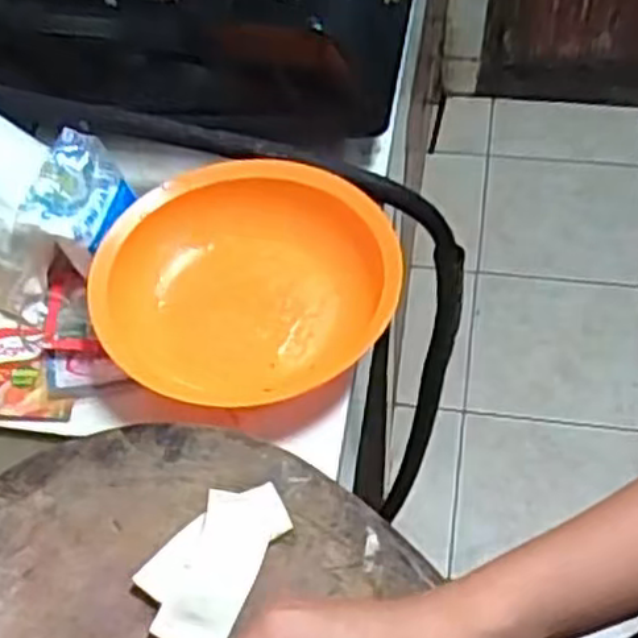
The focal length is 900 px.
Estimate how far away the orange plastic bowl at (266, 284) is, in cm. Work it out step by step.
Edge pixels: (87, 278), (405, 278)
Real span ≈ 21.9 cm
Span in pixels = 405 - 87 = 318 px
Depth = focal length × real span / span in pixels = 900 × 21.9 / 318 = 62.0 cm
